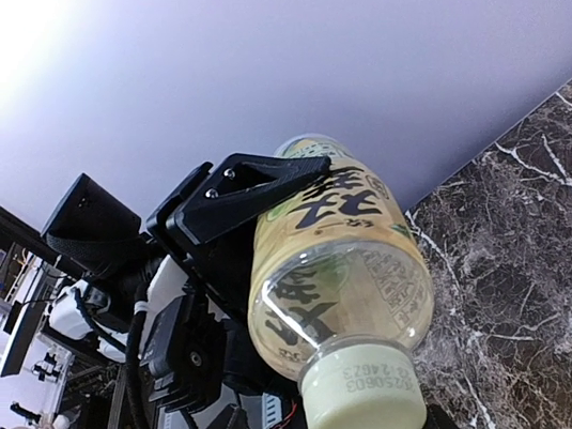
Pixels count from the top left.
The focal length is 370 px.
If a gradient fades the image to black at its bottom edge, which of the pale yellow cap at (365, 407) or the bottle at (340, 294) would be dimmed more?
A) the pale yellow cap B) the bottle
-> A)
Turn the image upside down: which of the pale yellow cap at (365, 407) or the bottle at (340, 294) would now appear lower?
A) the bottle B) the pale yellow cap
-> A)
